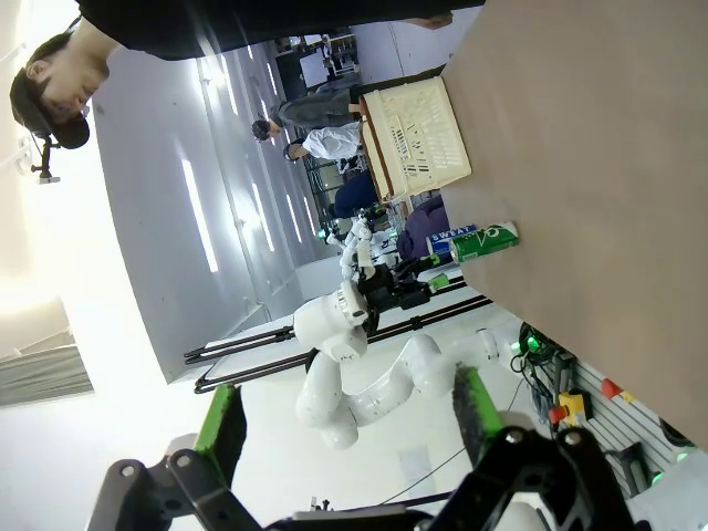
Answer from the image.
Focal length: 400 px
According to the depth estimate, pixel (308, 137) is 3.25 metres from the camera.
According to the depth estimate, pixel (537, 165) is 0.57 metres from the camera.
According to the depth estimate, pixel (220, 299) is 3.45 metres from the camera.
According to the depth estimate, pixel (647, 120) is 0.29 metres from the camera.
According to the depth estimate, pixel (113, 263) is 2.24 metres from the camera.
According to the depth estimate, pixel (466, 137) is 0.87 metres from the camera.
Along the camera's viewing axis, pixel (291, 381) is 1.94 metres out.
